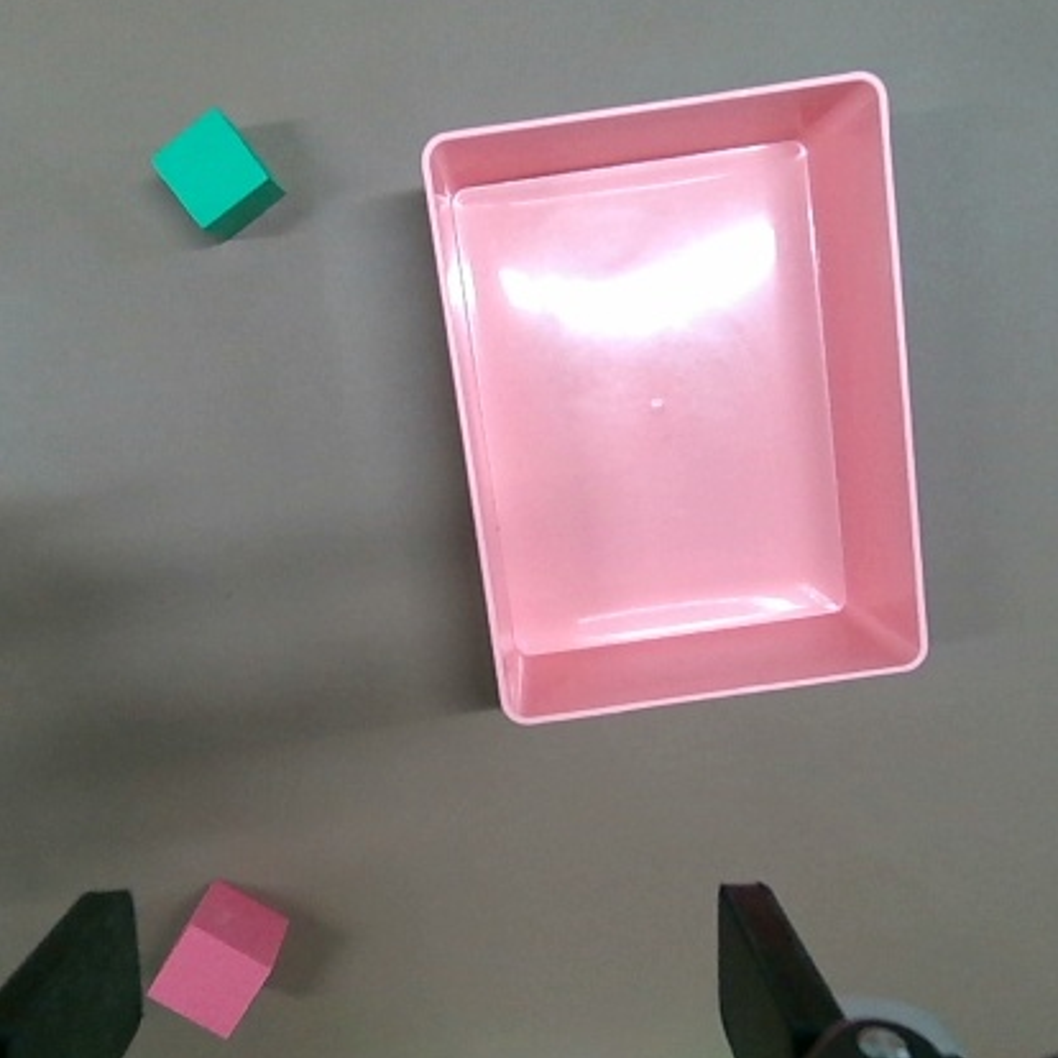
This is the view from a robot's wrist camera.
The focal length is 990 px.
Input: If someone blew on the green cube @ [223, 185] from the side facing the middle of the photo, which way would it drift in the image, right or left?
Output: left
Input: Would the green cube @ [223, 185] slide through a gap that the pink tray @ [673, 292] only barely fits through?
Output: yes
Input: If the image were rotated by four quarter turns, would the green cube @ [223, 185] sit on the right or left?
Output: left
